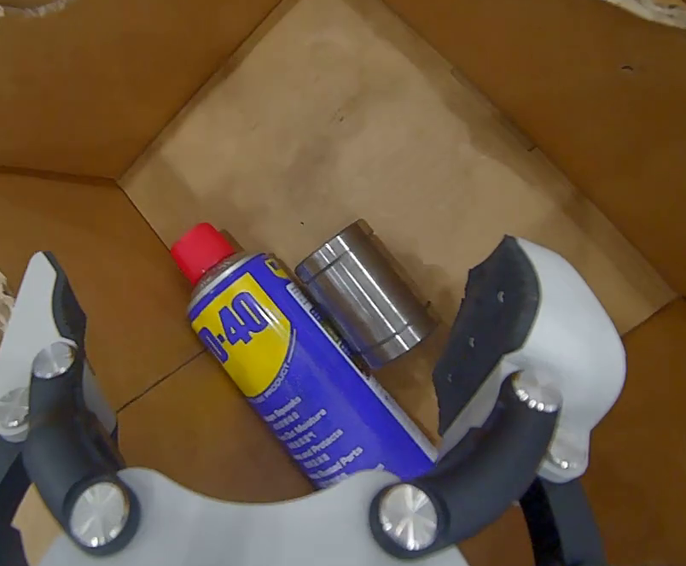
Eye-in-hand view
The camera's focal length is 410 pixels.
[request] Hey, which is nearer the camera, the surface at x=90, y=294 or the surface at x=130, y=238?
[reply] The surface at x=90, y=294.
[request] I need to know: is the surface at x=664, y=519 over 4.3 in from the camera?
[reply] Yes.
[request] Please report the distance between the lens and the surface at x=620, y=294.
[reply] 9.8 in.
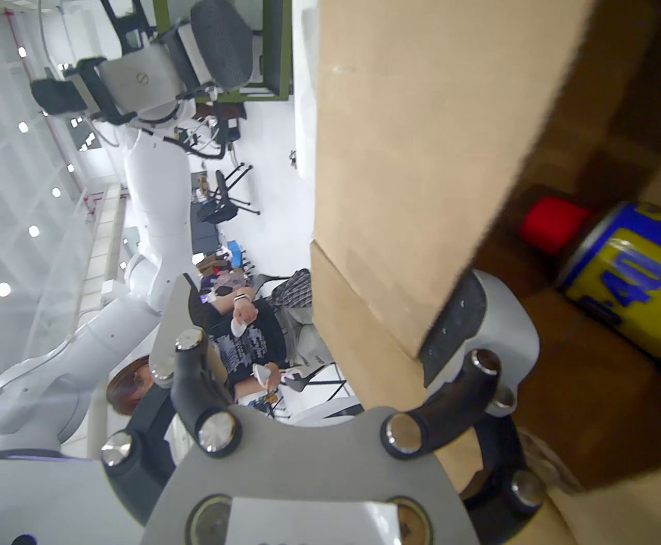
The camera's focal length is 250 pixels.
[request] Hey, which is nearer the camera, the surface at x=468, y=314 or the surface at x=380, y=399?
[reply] The surface at x=468, y=314.
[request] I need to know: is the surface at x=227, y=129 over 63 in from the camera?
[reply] Yes.
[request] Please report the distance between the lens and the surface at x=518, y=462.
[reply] 2.4 in.
